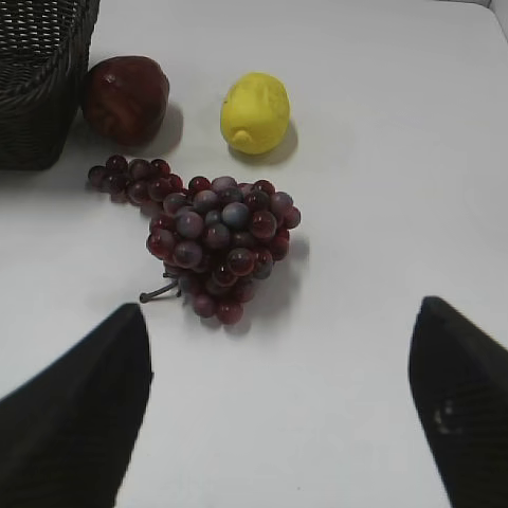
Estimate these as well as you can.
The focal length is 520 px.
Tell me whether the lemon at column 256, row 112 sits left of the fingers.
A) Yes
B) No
A)
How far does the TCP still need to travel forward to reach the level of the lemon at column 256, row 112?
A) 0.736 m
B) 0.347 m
B)
